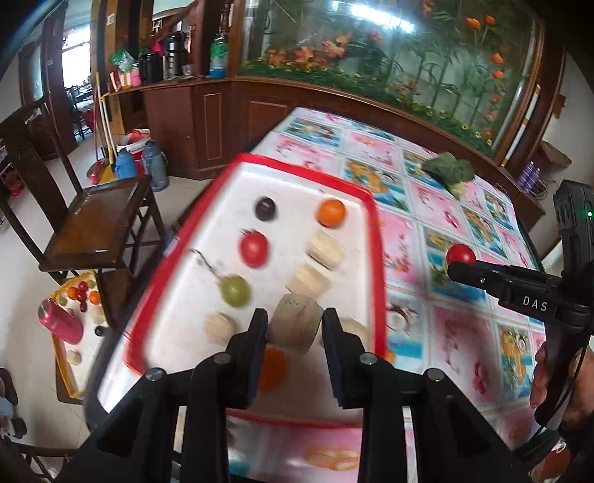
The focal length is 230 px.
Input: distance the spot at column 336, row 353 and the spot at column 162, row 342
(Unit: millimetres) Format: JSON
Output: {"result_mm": 154}
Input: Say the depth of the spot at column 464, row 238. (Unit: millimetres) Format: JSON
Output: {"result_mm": 329}
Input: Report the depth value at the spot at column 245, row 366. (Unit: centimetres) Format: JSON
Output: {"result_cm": 7.6}
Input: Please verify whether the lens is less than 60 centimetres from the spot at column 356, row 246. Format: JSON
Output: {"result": true}
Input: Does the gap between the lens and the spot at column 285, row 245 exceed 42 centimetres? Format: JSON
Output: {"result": false}
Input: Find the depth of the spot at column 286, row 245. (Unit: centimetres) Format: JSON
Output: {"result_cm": 24.7}
